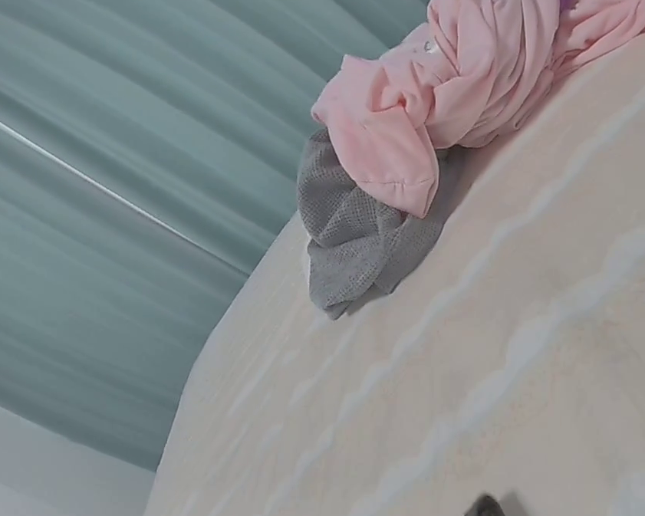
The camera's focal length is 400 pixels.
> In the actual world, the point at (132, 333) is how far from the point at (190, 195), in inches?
30.4 inches.
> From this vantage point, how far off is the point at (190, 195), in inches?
64.0 inches.
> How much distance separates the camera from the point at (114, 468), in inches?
91.2 inches.
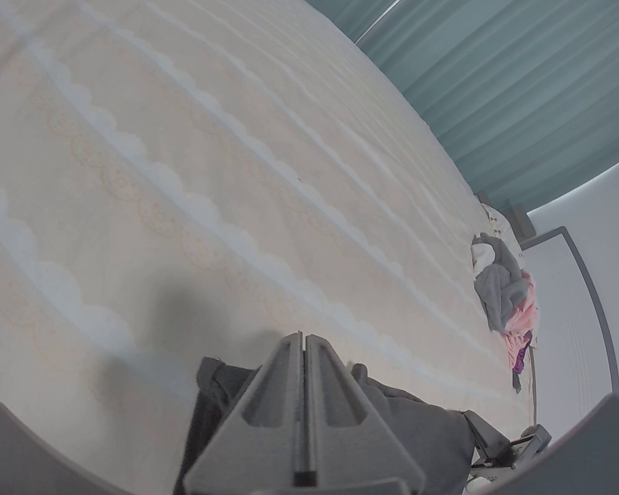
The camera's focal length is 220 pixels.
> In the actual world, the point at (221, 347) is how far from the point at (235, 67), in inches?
9.9 inches.
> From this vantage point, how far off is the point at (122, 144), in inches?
3.8 inches.
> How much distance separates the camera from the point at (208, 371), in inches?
3.6 inches.
